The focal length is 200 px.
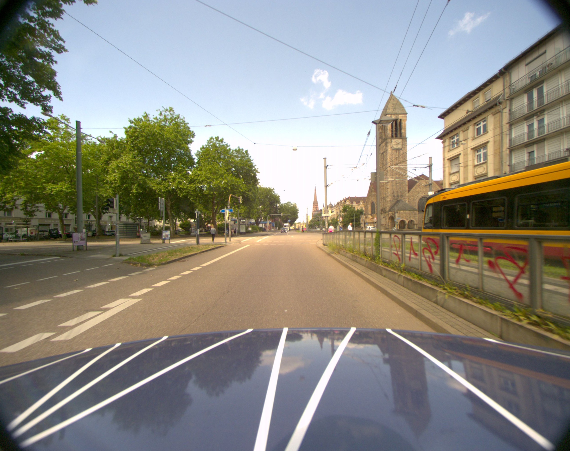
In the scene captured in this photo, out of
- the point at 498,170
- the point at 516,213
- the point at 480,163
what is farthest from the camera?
the point at 480,163

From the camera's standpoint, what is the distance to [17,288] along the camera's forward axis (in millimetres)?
6013

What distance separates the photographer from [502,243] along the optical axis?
7.86 meters

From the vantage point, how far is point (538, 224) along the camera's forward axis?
6729mm

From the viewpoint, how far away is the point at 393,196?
70361 mm

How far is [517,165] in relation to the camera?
831 inches

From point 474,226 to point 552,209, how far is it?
2.22 metres

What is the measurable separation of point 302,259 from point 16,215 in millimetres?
73212

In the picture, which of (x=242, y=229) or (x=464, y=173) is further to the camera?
(x=242, y=229)

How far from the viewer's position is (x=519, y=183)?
7.30 m

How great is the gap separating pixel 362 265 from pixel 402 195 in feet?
246

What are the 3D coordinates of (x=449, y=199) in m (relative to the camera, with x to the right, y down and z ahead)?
(8.58, -1.48, 10.52)

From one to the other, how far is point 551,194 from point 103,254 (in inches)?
840

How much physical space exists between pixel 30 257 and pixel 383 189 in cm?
8224

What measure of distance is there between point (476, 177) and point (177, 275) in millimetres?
34787

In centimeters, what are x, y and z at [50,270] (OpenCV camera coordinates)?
(-1006, 184, 855)

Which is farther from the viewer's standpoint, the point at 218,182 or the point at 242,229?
the point at 242,229

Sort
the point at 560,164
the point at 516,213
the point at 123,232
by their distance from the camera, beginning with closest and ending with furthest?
the point at 560,164, the point at 516,213, the point at 123,232

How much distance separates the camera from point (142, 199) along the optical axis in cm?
3724

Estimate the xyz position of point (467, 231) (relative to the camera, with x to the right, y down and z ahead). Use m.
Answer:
(8.55, 0.16, 9.44)

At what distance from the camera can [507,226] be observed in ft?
25.9

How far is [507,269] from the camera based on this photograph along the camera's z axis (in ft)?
7.73

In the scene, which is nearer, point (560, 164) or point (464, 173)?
point (560, 164)
